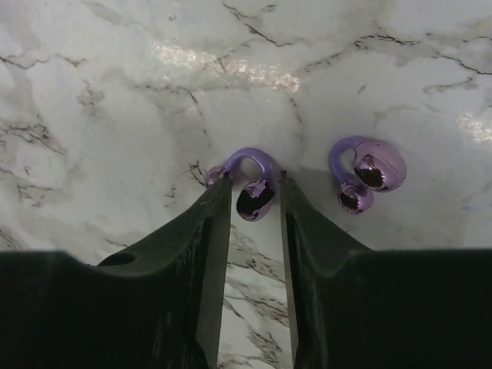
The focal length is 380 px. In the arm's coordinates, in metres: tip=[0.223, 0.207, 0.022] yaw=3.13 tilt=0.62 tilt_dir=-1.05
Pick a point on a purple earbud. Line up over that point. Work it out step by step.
Purple earbud: pixel (379, 166)
Spot straight below the gripper: (254, 187)
Offset right in the image ~ 0.046 m
Offset up in the image ~ 0.017 m
Image right, in the arm's axes = (cos(yaw), sin(yaw)) = (cos(3.13), sin(3.13)) = (-1.000, 0.012)
Image up, in the arm's axes = (-sin(yaw), cos(yaw)) = (-0.012, -1.000)
Move = offset right * image right + offset up * image up = 0.046 * (-1.000, 0.012) + 0.017 * (-0.012, -1.000) = (-0.046, -0.016) m
Target = tip + move = (0.223, 0.207) + (-0.046, -0.016) = (0.177, 0.191) m
Length of the move = sqrt((-0.046)**2 + (-0.016)**2) = 0.049 m
Already lined up (within 0.02 m)? 0.049 >= 0.02, so no
